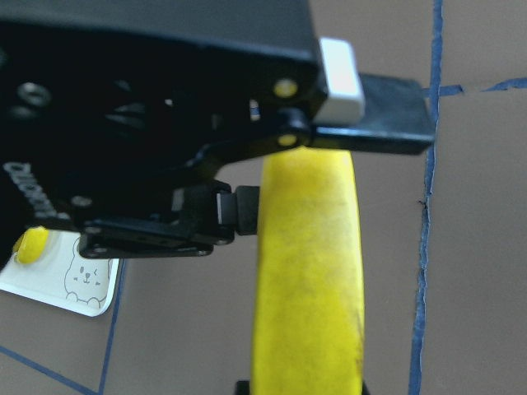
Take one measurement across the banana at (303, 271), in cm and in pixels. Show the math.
Real size: about 3.5 cm
Opposite edges: (258, 270), (363, 274)
Apparent size = sqrt((363 - 258)^2 + (274 - 270)^2) = 105 px
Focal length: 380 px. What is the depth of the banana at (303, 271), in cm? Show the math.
Distance from the camera = focal length * real size / apparent size = 380 * 3.5 / 105 = 12.7 cm
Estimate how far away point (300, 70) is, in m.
0.083
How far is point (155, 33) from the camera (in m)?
0.072
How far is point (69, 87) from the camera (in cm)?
8.1
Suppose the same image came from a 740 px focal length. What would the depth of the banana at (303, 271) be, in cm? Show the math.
Distance from the camera = focal length * real size / apparent size = 740 * 3.5 / 105 = 24.7 cm
